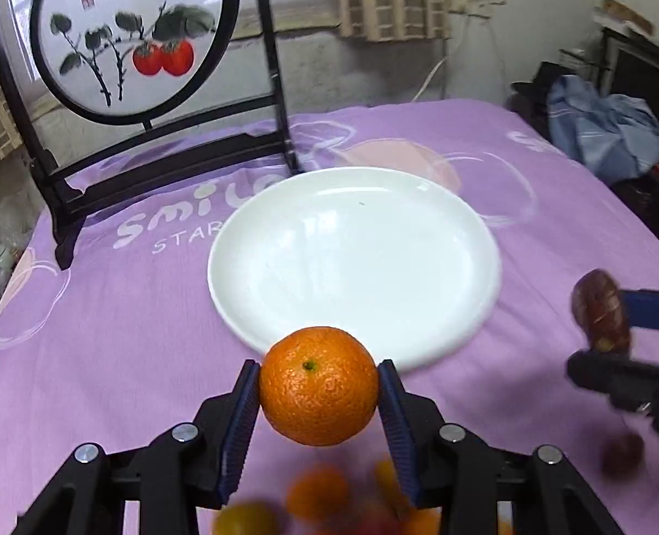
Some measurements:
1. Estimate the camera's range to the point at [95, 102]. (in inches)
12.6 in
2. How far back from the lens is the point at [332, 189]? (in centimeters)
37.4 cm
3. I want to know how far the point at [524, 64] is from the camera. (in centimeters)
100.2 cm
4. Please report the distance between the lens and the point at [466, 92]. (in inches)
41.8 in
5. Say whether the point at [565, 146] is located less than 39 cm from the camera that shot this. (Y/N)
N
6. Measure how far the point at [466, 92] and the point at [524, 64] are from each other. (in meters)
0.325 m
